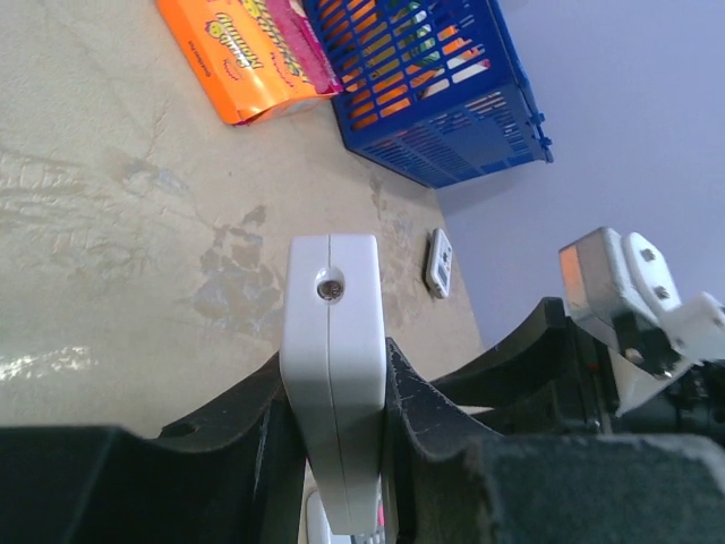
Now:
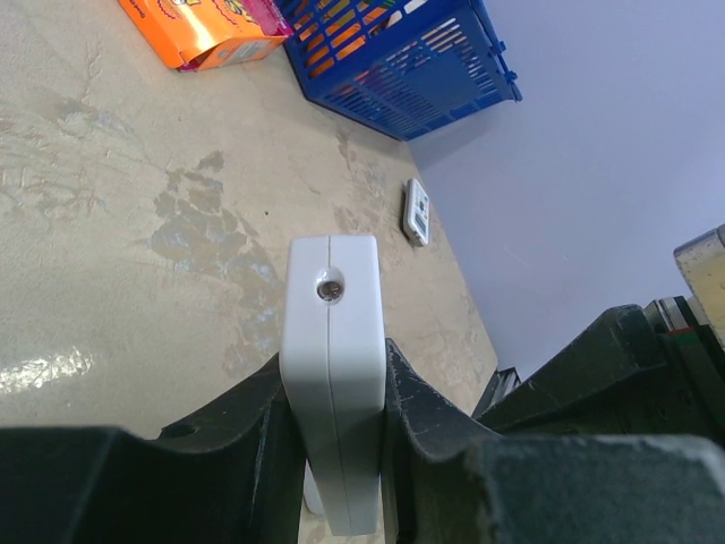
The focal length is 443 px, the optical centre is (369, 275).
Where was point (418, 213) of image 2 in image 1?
[441, 265]
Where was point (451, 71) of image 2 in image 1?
[488, 134]
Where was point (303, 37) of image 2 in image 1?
[349, 90]
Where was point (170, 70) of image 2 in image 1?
[226, 126]
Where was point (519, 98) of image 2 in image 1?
[550, 160]
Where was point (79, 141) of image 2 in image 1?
[140, 200]
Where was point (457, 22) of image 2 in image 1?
[501, 94]
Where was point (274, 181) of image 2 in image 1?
[310, 234]
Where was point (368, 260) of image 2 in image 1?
moved
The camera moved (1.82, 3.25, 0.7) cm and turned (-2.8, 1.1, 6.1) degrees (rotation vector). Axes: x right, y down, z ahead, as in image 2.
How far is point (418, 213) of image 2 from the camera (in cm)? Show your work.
In image 1: (441, 265)
Lens distortion: small
Corrected for the turn = (441, 265) rotated by (2.8, -1.1, -6.1) degrees = (430, 236)
Parallax in y = 236 - 213 = 23 px
Pixels from centre = 236 - 275 = -39 px
Depth = (focal length * move down - pixels from centre * move ahead) / parallax = (443 * 3.25 - (-39) * 0.7) / 23 = (1439.75 - (-27.3)) / 23 = 1467.05 / 23 = 63.8 cm
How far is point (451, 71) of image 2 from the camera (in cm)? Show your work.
In image 1: (488, 134)
Lens distortion: small
Corrected for the turn = (488, 134) rotated by (2.8, -1.1, -6.1) degrees = (464, 99)
Parallax in y = 99 - 71 = 28 px
Pixels from centre = 99 - 275 = -176 px
Depth = (focal length * move down - pixels from centre * move ahead) / parallax = (443 * 3.25 - (-176) * 0.7) / 28 = (1439.75 - (-123.2)) / 28 = 1562.95 / 28 = 55.8 cm
